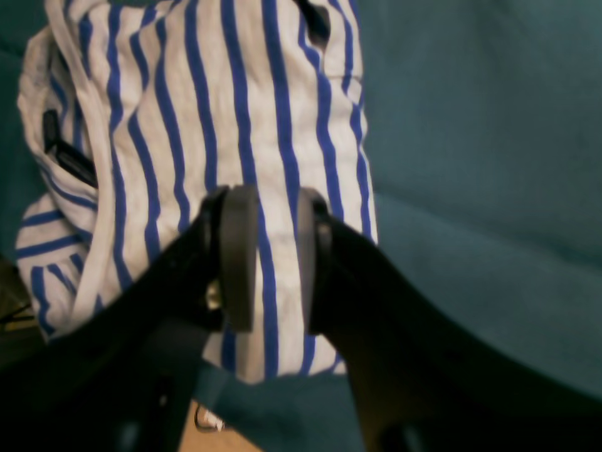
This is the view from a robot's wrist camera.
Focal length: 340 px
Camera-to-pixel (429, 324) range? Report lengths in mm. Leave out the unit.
64
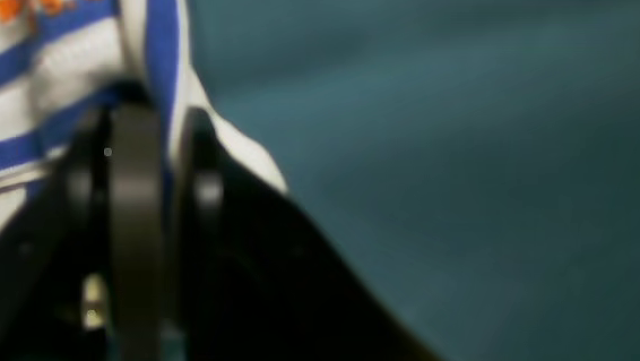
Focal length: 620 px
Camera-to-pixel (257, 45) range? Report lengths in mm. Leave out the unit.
156
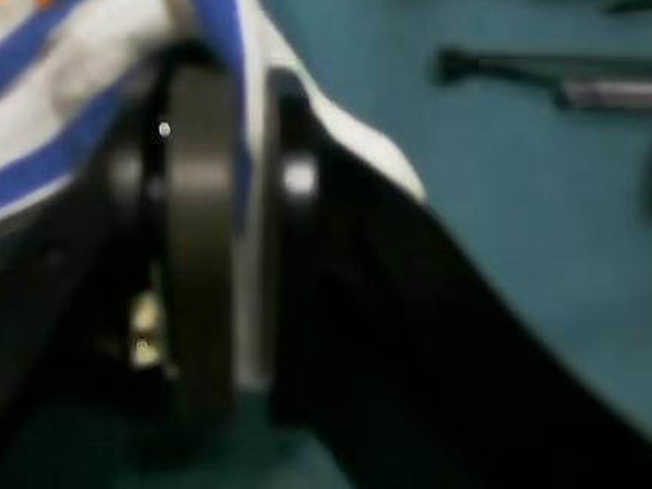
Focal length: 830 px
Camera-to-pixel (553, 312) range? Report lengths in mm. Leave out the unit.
166
